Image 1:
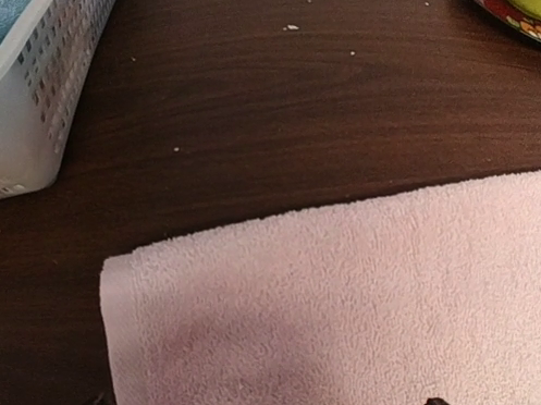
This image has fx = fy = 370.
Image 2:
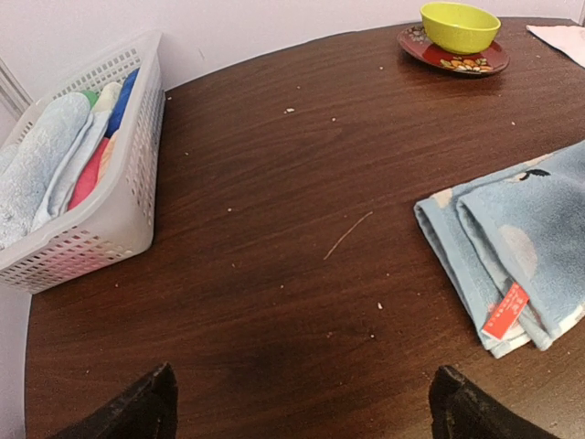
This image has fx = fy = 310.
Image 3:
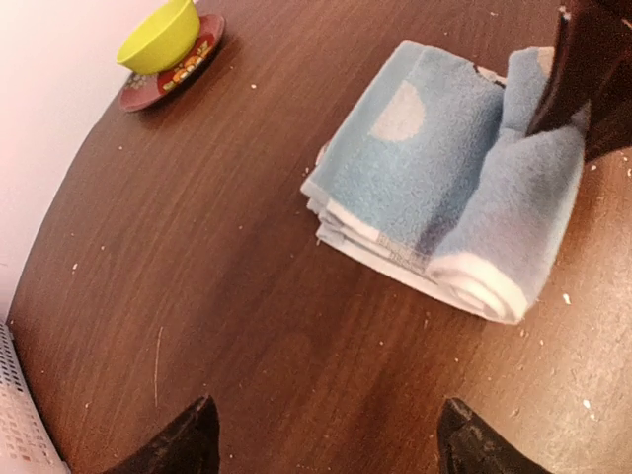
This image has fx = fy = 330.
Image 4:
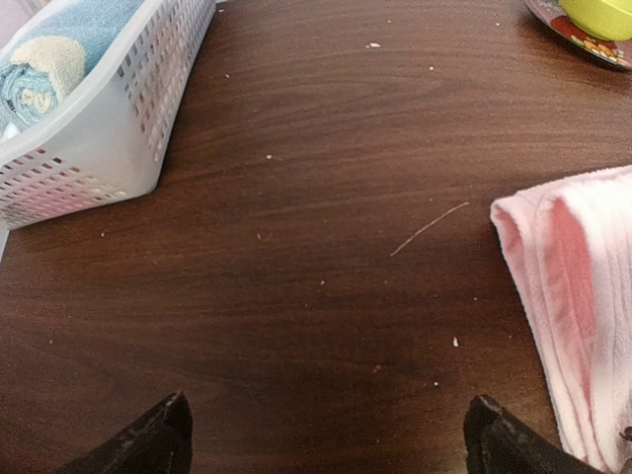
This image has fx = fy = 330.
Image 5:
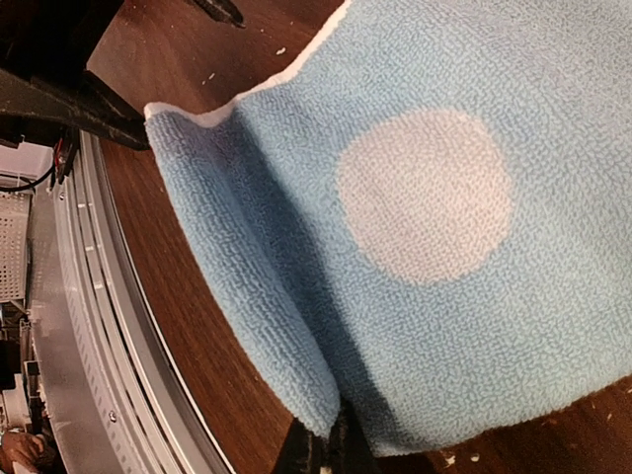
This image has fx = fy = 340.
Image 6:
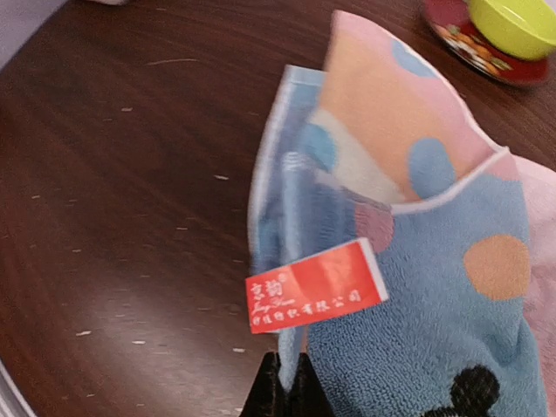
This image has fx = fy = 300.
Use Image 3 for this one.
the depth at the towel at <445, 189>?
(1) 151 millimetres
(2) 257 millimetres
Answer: (1)
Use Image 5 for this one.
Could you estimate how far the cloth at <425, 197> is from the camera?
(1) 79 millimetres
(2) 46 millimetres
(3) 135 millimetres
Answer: (1)
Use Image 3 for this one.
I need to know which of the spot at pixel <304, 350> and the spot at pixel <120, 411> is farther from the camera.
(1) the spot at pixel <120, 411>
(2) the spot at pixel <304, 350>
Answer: (1)
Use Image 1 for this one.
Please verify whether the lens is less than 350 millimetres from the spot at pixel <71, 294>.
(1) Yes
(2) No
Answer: (1)
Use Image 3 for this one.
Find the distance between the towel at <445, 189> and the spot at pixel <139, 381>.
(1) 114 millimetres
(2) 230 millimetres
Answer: (2)
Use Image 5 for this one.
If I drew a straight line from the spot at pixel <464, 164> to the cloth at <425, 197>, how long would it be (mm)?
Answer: 13 millimetres
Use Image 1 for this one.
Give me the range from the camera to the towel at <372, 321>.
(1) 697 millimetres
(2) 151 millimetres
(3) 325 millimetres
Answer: (2)
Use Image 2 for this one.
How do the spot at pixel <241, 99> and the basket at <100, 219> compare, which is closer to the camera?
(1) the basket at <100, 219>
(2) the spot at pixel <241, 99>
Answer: (1)
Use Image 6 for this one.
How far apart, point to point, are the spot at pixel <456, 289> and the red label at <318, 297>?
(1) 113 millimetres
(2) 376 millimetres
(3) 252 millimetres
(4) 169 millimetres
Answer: (1)
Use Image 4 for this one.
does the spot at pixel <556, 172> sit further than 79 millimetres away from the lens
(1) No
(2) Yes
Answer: (2)
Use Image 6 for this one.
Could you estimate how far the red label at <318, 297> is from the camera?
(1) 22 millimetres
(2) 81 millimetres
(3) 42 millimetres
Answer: (2)
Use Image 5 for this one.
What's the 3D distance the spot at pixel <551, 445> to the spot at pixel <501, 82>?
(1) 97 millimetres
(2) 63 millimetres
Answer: (1)
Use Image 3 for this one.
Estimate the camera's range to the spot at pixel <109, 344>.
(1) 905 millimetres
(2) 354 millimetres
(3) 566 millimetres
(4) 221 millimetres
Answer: (4)
